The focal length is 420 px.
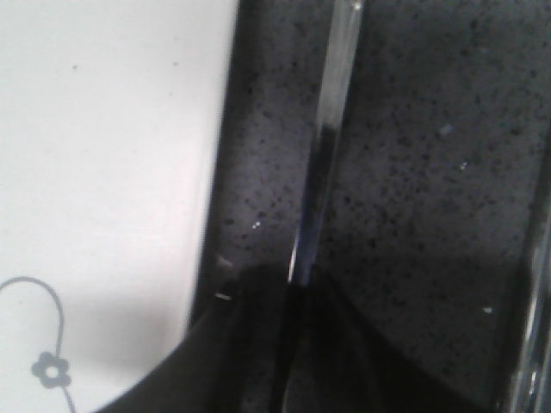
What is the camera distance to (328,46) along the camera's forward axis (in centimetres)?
12.3

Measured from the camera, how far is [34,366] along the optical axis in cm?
12.9

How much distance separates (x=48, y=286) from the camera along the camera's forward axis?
0.418 ft

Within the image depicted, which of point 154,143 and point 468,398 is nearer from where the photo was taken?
point 468,398

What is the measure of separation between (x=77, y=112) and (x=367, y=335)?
10.0 cm

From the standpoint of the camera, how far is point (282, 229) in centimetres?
12.6

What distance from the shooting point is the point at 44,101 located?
12.4 centimetres

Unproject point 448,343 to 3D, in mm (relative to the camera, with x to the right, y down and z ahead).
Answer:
(52, 44, 127)

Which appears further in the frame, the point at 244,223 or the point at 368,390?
the point at 244,223

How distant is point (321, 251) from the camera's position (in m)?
0.127

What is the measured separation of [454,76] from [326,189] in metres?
0.049

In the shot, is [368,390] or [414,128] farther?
[414,128]

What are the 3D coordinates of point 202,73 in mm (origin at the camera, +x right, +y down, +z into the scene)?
(-20, -35, 122)

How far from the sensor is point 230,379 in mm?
100

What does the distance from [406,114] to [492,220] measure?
0.040 m

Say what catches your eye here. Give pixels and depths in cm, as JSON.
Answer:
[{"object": "tray", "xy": [104, 172], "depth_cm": 12.5}]

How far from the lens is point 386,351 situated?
78 mm
